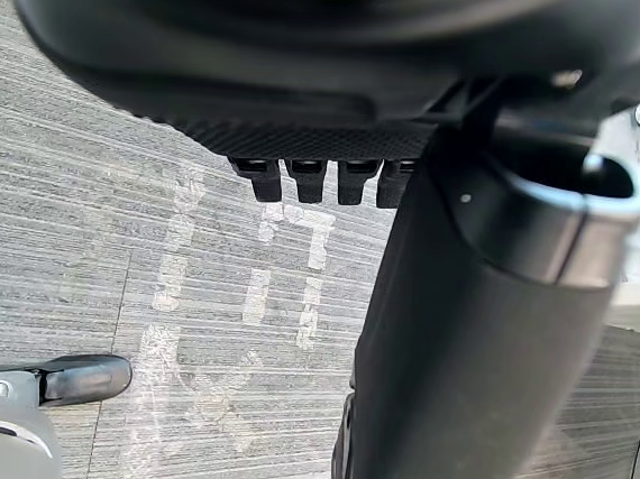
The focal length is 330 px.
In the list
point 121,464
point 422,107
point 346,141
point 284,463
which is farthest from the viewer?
point 284,463

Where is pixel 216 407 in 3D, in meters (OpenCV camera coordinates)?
(-0.184, 0.300, 0.587)

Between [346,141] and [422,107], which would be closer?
[422,107]

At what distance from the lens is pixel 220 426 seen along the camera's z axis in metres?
0.585

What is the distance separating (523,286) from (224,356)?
25.04 inches

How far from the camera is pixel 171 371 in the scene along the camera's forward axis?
56.3 centimetres

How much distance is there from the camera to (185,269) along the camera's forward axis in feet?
1.981

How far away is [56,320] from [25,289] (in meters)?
0.060

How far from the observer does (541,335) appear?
1.77 inches

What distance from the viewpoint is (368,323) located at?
0.225 feet

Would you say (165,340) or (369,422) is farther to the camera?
(165,340)

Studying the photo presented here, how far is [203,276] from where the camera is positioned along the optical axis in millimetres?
617

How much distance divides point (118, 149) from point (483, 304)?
671mm

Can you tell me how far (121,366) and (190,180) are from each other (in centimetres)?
33.6

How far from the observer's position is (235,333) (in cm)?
62.6

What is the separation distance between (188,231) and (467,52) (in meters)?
0.632

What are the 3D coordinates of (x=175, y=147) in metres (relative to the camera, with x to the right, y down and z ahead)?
(-0.264, -0.168, 0.634)

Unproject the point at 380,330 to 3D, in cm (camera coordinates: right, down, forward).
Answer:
(1.1, 1.7, 6.2)

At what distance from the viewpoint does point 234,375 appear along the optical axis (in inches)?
24.09

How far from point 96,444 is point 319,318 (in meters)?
0.428

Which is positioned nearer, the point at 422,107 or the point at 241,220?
the point at 422,107

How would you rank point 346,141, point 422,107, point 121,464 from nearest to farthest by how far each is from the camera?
point 422,107
point 346,141
point 121,464

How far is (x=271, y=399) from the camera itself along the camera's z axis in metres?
0.638
